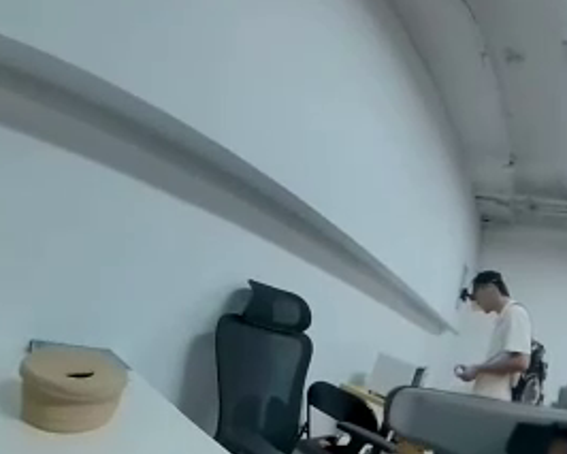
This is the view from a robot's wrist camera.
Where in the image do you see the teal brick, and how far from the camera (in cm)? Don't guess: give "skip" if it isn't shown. skip
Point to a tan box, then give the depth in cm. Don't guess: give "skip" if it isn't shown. x=73, y=393, 38.5 cm
